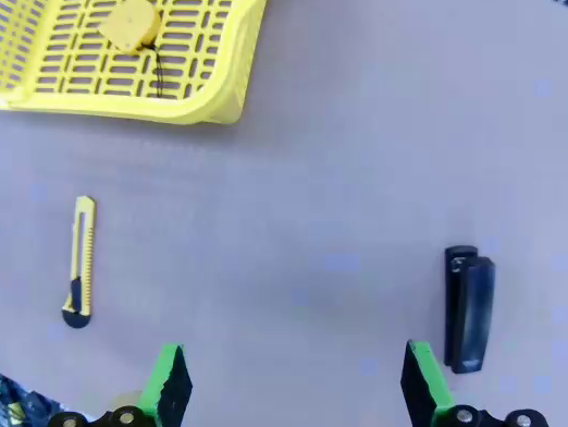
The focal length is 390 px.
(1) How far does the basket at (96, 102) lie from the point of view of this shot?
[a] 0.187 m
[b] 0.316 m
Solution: a
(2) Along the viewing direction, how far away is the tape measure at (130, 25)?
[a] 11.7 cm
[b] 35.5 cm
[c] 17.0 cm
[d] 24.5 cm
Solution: b
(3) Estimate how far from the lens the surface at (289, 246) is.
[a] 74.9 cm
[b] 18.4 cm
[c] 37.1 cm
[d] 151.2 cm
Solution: c
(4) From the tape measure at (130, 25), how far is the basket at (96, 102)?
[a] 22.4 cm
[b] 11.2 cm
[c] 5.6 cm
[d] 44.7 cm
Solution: a
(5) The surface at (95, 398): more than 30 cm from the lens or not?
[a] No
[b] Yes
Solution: b
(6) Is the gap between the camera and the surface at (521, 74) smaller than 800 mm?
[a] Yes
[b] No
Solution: a
